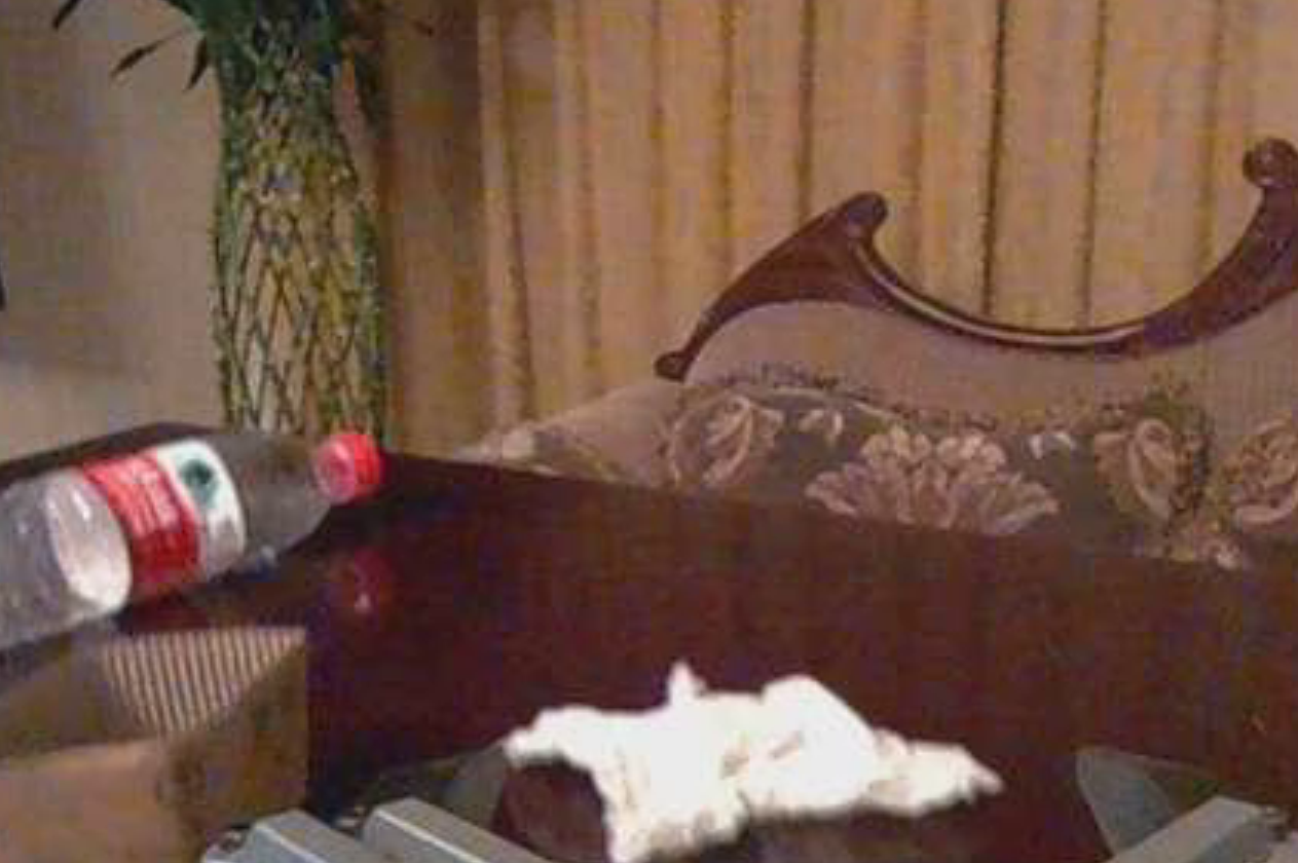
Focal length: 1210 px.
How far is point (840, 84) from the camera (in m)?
2.290
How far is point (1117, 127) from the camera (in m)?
2.104
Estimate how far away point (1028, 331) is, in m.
1.752
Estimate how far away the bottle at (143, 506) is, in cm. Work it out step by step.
Actual size ~ 6.2 cm
Edges: (126, 453), (172, 590)
Apparent size = sqrt((172 - 126)**2 + (590 - 453)**2) = 145 px
Depth = focal length * actual size / apparent size = 1210 * 6.2 / 145 = 51.7 cm
